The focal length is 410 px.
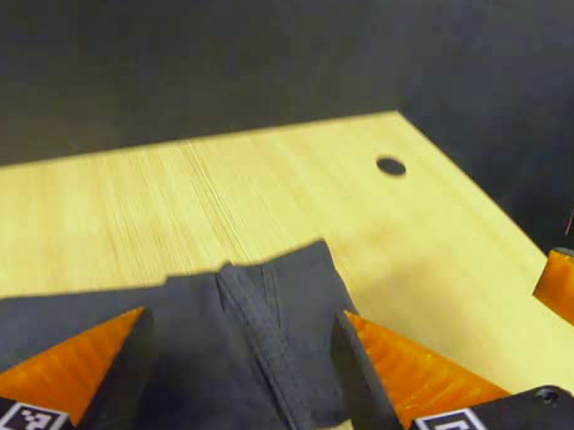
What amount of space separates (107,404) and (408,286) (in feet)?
1.340

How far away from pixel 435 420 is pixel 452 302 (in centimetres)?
42.2

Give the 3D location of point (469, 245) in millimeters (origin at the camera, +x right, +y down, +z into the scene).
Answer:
(263, 57, 542)

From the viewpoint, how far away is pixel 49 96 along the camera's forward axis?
364mm

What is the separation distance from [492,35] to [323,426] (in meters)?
0.645

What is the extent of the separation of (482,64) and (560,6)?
20.5cm

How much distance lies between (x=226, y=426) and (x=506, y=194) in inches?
32.16

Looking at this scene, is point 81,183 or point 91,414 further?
point 81,183

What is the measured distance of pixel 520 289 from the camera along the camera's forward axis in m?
0.505

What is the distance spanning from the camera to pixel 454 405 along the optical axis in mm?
94

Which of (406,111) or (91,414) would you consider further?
(406,111)

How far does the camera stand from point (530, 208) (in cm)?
84.9

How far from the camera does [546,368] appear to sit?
41.6 cm

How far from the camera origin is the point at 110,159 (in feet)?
1.561

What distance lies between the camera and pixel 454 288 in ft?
1.577

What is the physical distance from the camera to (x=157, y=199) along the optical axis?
0.446 meters

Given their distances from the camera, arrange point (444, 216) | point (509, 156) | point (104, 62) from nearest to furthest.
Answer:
point (104, 62) < point (444, 216) < point (509, 156)

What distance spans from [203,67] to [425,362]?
0.410 m

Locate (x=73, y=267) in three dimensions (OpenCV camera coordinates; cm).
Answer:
(-21.2, 6.8, 36.7)

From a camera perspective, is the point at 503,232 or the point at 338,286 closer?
the point at 338,286

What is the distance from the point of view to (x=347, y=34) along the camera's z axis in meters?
0.455

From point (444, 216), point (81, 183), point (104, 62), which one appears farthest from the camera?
point (444, 216)

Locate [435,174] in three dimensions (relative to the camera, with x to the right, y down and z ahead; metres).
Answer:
(0.245, -0.068, 0.630)
